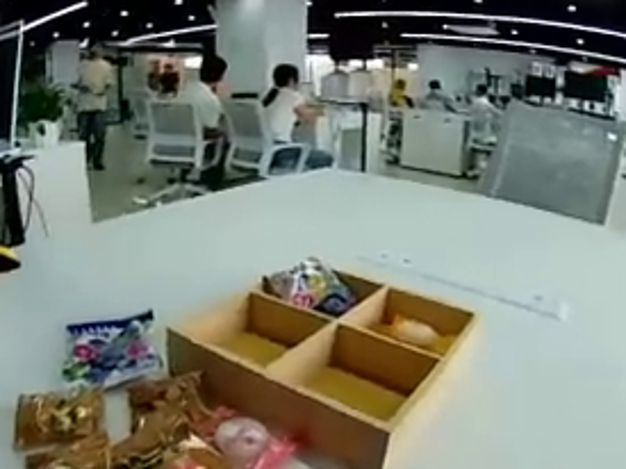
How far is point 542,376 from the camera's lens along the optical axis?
40.6 cm

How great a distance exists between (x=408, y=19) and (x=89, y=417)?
6265 mm

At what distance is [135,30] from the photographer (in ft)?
17.430

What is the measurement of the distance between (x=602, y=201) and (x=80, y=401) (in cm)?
132.9

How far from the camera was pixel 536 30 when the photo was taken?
5583 mm

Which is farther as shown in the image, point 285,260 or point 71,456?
point 285,260

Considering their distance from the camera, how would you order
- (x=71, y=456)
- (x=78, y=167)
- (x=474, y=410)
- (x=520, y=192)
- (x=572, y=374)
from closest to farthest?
(x=71, y=456) → (x=474, y=410) → (x=572, y=374) → (x=520, y=192) → (x=78, y=167)

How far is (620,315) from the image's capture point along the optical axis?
0.537m

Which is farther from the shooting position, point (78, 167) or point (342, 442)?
point (78, 167)

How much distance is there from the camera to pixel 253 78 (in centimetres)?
531.6

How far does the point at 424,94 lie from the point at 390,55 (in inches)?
24.98

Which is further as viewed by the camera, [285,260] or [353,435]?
[285,260]

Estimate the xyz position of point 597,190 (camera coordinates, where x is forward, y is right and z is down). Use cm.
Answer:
(118.9, 81.2, -14.2)

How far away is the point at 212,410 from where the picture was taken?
33.3 cm

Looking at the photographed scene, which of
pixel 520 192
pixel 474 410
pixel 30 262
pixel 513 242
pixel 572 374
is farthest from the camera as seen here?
pixel 520 192

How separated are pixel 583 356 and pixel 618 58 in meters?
6.494

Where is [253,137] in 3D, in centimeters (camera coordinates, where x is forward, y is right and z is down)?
(340.9, -41.8, -70.5)

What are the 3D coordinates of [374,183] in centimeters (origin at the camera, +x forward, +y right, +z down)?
(122.2, 15.8, -13.2)

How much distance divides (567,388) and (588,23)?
261.54 inches

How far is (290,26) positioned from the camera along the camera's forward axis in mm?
5367

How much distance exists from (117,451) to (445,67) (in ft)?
20.049

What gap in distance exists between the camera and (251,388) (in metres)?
0.327

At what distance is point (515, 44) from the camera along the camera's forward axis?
5582mm
